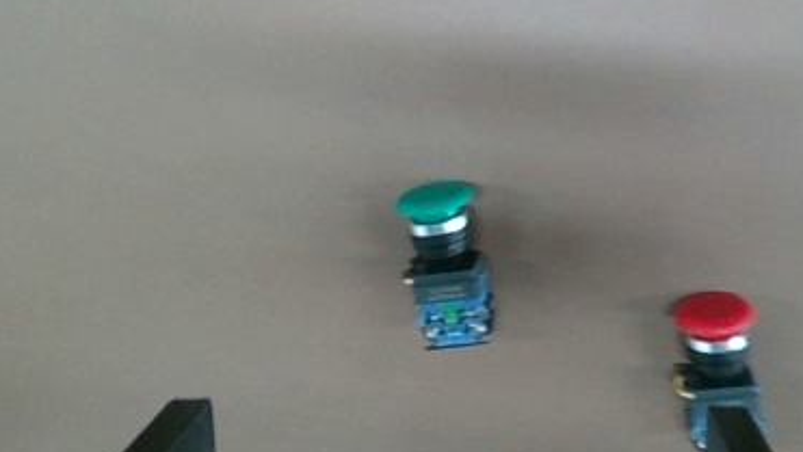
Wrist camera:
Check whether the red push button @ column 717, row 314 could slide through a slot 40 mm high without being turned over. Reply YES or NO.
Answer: YES
